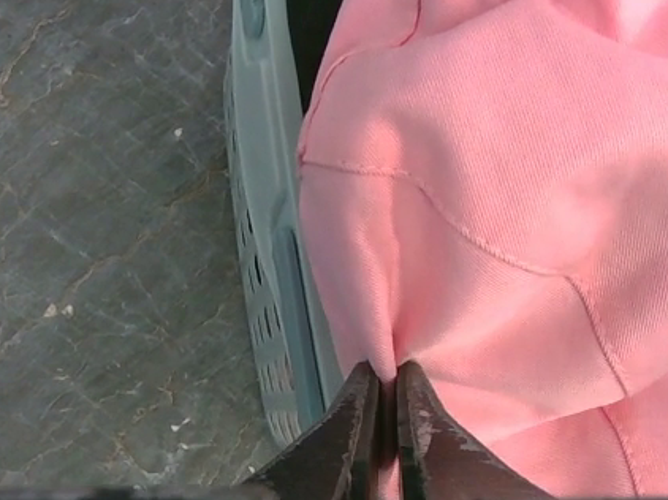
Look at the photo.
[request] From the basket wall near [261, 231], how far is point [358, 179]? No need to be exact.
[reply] About 7 cm
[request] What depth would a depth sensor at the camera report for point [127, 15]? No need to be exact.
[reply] About 34 cm
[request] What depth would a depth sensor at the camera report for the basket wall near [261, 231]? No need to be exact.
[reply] About 18 cm
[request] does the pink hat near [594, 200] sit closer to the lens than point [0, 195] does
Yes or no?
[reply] Yes
